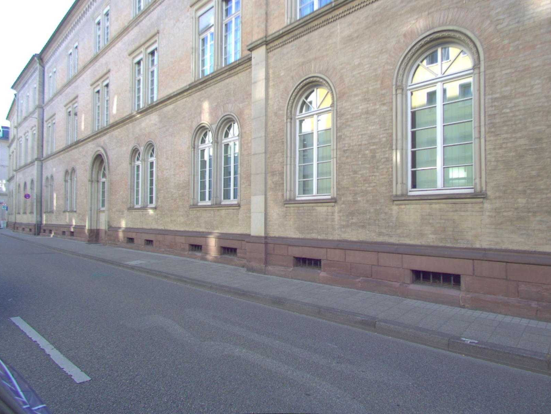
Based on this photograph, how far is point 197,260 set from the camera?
11.4 m

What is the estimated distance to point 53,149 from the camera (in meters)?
26.6

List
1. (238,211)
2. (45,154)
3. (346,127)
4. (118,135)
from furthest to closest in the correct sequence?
(45,154) → (118,135) → (238,211) → (346,127)

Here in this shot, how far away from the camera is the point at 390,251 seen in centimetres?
638

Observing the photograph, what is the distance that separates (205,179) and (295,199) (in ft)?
16.8

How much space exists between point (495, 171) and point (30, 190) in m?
34.4

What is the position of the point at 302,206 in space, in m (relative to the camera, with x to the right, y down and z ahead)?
(0.63, 0.00, 8.02)

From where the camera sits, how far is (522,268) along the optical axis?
492 cm

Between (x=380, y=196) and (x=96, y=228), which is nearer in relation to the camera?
(x=380, y=196)

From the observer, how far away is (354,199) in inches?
276

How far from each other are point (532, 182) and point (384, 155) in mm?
2416

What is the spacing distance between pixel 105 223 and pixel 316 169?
13.7m

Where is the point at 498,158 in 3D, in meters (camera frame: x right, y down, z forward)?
(3.43, -0.72, 5.20)

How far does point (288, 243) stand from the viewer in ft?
27.0

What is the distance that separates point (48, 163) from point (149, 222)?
17.8 m

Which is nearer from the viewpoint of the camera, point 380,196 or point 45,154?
point 380,196

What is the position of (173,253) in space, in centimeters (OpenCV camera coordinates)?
(-373, 165, 1261)

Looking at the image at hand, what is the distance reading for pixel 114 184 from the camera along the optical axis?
17.1 meters

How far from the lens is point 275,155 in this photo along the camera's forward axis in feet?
28.6

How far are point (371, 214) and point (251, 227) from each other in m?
3.97

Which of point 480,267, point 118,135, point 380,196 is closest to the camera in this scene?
point 480,267

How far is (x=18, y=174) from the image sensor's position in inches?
1336

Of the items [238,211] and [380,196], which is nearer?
[380,196]
